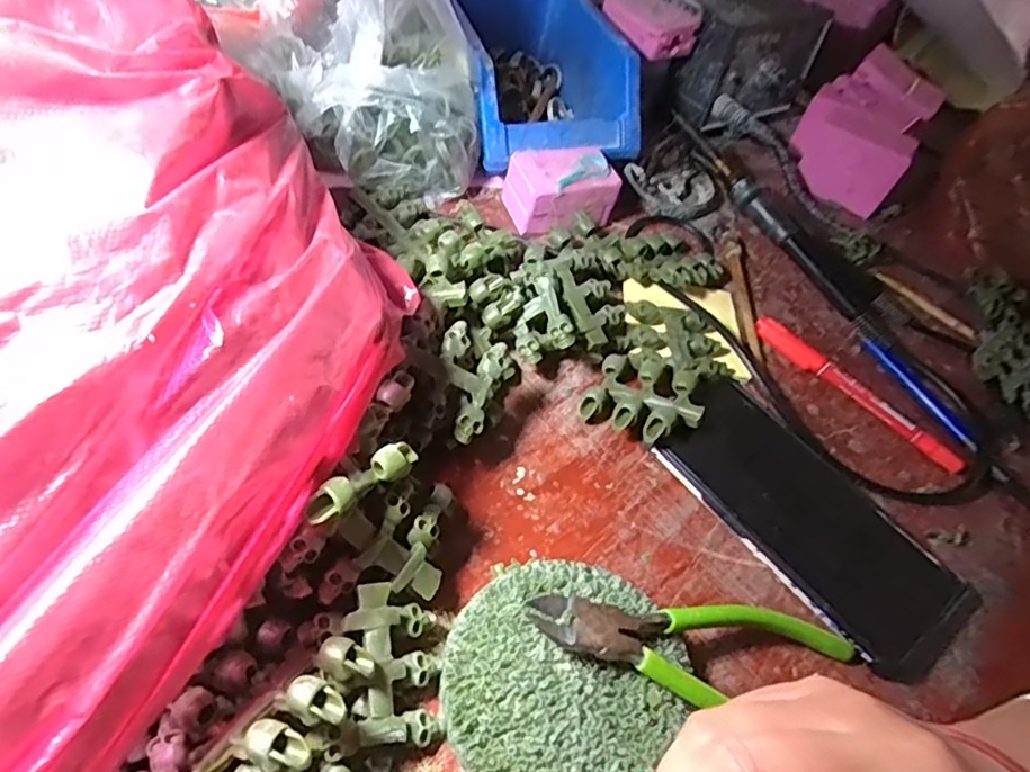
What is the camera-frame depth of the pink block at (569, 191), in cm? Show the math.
Edges: (502, 187), (621, 186)
True size across the view ~ 8.3 cm
Apparent size = sqrt((621 - 502)**2 + (187 - 186)**2) = 119 px
Focal length ~ 640 px
Depth = focal length * true size / apparent size = 640 * 8.3 / 119 = 44.6 cm
